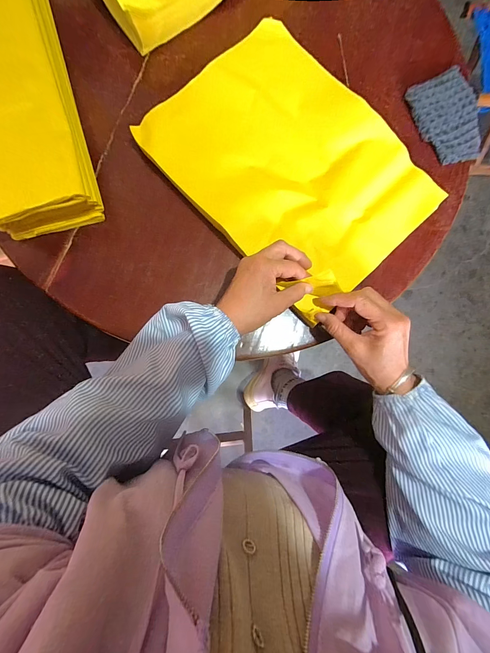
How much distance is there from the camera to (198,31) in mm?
416

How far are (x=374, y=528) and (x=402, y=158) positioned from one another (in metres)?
0.487

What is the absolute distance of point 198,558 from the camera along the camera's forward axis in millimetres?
178

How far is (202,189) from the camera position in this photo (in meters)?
0.369

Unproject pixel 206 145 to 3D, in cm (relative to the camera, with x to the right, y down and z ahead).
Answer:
(-5.2, -24.2, 37.7)

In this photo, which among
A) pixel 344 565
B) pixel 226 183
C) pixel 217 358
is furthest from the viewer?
pixel 226 183

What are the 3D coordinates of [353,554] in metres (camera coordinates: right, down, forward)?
(0.082, 0.172, 0.214)

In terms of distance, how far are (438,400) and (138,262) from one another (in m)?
0.410

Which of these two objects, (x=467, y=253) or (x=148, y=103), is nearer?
(x=148, y=103)

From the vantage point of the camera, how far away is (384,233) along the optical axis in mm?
391

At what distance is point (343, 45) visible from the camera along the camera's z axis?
17.06 inches

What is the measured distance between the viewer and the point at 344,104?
1.282 ft

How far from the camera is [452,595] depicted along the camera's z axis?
0.239m

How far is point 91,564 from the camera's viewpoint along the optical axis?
14.7 cm

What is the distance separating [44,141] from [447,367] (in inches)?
46.02

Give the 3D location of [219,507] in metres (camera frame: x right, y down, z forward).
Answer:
(-0.020, 0.137, 0.215)

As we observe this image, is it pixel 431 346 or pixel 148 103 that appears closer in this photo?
pixel 148 103

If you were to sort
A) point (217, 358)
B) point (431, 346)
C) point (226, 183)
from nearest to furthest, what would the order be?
point (217, 358) → point (226, 183) → point (431, 346)

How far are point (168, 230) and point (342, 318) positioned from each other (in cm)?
26.3

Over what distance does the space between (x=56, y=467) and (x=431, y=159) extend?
1.957ft

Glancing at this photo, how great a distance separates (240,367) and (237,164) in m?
0.603

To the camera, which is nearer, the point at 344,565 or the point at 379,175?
the point at 344,565

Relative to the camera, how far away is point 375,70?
437 mm
